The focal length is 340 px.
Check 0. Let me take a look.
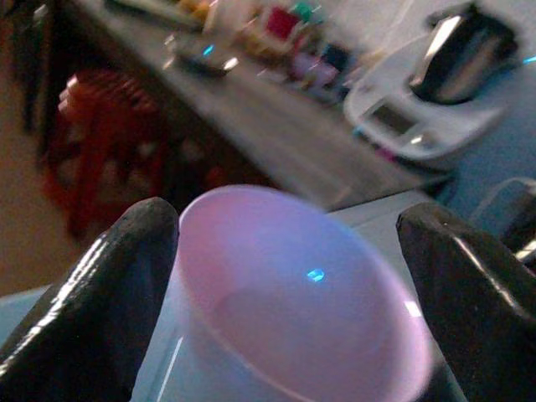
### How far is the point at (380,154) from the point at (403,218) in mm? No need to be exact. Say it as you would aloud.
Six hundred ninety millimetres

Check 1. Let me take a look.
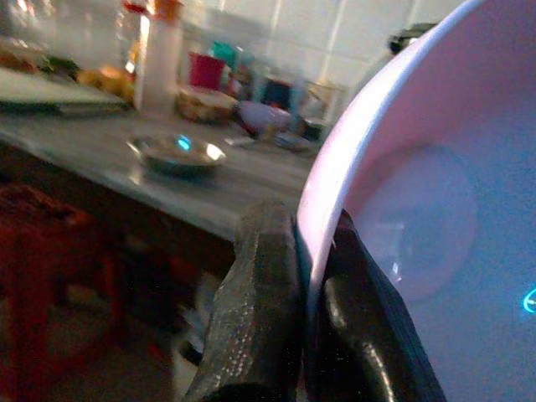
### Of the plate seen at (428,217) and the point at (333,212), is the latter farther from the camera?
Nope

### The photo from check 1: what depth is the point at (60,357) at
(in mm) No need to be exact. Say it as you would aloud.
Eight hundred forty-four millimetres

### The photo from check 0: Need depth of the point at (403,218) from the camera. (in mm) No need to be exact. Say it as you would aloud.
Ninety-eight millimetres

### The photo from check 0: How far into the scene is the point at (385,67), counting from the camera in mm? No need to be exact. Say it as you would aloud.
Eight hundred twenty-six millimetres

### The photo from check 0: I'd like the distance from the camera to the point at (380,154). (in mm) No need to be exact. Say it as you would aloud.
Seven hundred forty-eight millimetres

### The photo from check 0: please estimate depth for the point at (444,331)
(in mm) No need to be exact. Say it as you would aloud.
Eighty-one millimetres

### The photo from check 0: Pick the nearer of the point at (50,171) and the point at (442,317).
The point at (442,317)

